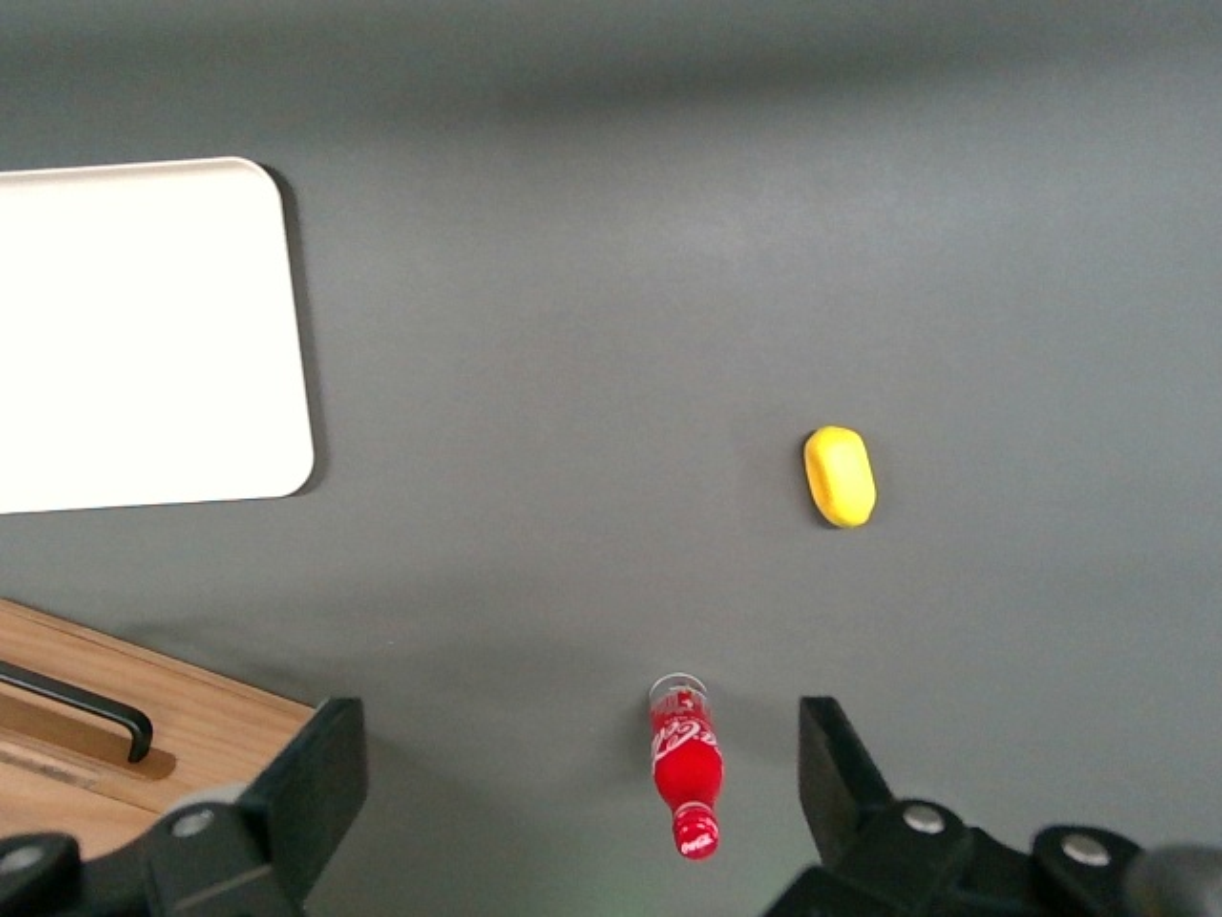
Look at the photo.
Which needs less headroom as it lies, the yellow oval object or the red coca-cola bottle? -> the yellow oval object
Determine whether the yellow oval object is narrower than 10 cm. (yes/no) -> yes
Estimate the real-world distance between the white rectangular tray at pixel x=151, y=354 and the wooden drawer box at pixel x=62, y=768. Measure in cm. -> around 31.2 cm
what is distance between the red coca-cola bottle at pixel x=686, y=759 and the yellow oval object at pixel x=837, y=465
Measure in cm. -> around 24.6 cm
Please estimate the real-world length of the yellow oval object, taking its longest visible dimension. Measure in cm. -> around 8.2 cm
